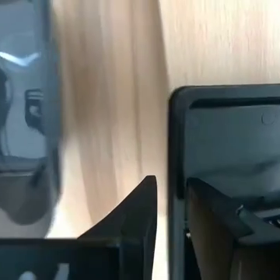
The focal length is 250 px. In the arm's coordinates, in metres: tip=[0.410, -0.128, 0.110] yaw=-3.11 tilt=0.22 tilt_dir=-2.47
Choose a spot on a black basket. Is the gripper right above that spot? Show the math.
Black basket: pixel (276, 156)
Spot straight below the gripper: (138, 131)
Error right in the picture ≈ 0.107 m
Error up in the picture ≈ -0.015 m
Picture right, in the arm's axes = (cos(yaw), sin(yaw)) = (cos(-3.11), sin(-3.11)) = (-1.000, -0.032)
Picture up, in the arm's axes = (-sin(yaw), cos(yaw)) = (0.032, -1.000)
Move = error right × picture right + error up × picture up = 0.107 × (-1.000, -0.032) + (-0.015) × (0.032, -1.000) = (-0.107, 0.012) m
Target = tip + move = (0.410, -0.128) + (-0.107, 0.012) = (0.303, -0.116) m
Distance to move = √((-0.107)² + 0.012²) = 0.108 m
Lined up (within 0.02 m)? 0.108 ≥ 0.02, so no
